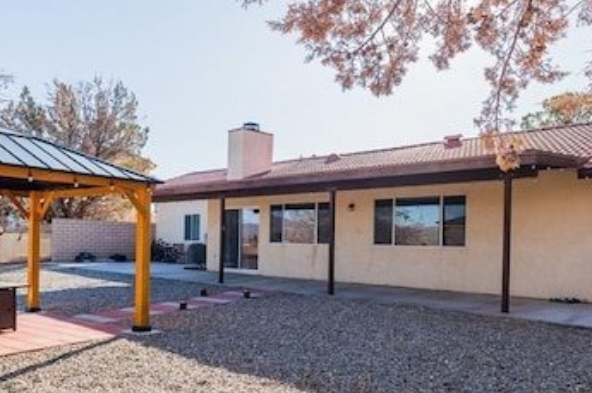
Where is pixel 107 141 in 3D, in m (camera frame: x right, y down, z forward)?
(-8.77, -2.48, 26.37)

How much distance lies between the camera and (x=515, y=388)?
205 inches

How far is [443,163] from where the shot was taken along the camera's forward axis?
9.60m

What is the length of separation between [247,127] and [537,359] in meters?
11.7

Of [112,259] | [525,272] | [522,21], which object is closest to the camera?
[522,21]

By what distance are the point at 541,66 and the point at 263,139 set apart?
11945 millimetres

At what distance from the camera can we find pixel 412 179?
1085 cm

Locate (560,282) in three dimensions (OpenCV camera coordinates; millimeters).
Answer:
(5158, 1706, 11103)

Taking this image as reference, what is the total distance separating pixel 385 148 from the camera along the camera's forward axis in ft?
57.6

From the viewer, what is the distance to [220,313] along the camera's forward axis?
9419 millimetres

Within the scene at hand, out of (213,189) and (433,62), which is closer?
(433,62)

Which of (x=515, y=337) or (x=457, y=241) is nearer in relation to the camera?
(x=515, y=337)

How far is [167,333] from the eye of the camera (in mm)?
7652

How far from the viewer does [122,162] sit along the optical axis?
2712 centimetres

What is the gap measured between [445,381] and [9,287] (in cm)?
563

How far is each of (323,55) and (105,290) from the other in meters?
8.99

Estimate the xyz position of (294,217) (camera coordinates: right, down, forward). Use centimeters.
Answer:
(-6, 61, 1565)

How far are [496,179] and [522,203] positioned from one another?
1.87 metres

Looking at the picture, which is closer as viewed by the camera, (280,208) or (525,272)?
(525,272)

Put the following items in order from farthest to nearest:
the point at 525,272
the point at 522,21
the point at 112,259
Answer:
1. the point at 112,259
2. the point at 525,272
3. the point at 522,21

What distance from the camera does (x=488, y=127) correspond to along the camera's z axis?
585cm

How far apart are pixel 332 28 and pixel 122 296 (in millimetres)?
8294

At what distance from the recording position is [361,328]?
26.7 ft
